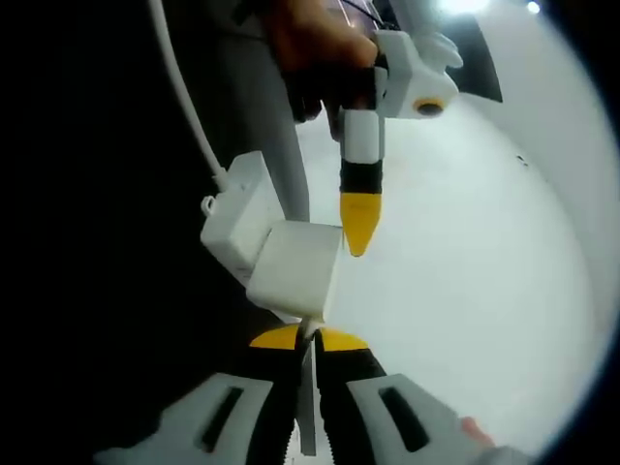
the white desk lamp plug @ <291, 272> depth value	0.129m
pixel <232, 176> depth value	0.155m
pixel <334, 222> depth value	0.750m
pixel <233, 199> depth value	0.136m
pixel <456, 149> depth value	0.930m
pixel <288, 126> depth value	0.469m
